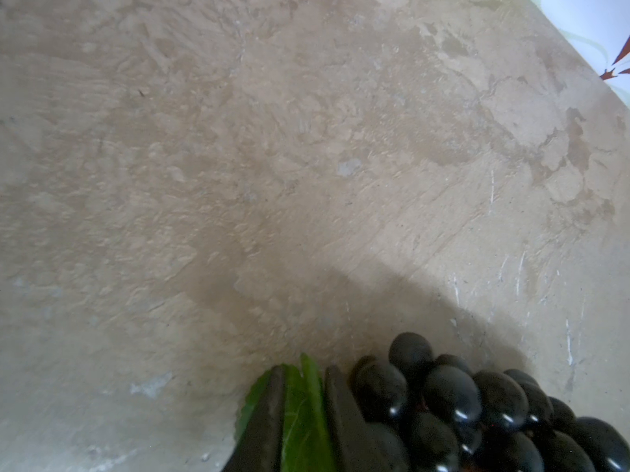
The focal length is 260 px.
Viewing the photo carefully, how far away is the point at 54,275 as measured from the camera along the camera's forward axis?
86mm

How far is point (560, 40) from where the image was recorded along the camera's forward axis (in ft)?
0.724

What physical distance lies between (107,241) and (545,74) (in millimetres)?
296

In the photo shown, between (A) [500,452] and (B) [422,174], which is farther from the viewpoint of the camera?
(B) [422,174]

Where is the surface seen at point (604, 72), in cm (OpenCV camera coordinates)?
(28.0, -14.7, 26.7)

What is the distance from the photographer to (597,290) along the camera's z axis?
19.5 centimetres

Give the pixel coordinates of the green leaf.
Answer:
[302,424]

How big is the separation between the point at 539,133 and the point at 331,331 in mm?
200

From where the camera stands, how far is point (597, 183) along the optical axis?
21.2 cm

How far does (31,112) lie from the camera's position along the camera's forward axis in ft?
0.293

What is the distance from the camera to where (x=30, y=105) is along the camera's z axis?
3.52 inches

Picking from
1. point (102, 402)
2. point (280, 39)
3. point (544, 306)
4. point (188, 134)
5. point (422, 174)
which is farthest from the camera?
point (544, 306)

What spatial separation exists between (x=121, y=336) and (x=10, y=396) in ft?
0.105

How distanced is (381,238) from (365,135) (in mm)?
51

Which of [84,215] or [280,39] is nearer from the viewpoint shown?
[84,215]

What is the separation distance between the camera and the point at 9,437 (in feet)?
0.255

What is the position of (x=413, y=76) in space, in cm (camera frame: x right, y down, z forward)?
(5.7, -8.7, 15.7)

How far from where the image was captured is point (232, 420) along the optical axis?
0.101 m
